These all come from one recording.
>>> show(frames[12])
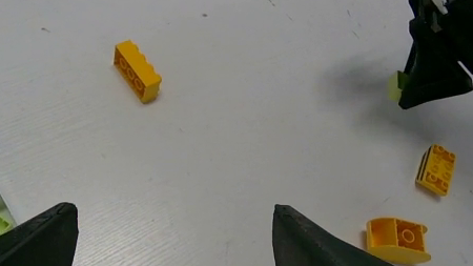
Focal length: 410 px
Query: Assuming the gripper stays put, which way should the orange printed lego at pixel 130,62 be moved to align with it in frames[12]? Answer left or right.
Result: Right
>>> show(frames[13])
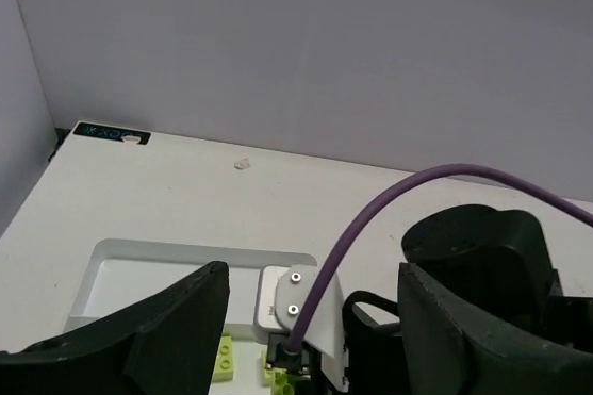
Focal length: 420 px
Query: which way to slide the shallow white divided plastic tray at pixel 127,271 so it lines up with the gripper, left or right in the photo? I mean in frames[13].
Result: Right
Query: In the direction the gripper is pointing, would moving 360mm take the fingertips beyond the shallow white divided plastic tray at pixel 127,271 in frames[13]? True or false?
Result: True
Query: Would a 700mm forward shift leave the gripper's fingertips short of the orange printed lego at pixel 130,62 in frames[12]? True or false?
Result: False
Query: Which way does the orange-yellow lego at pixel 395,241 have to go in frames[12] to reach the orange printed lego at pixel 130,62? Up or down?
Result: Up
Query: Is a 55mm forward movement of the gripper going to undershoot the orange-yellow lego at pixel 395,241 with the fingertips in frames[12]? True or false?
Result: True
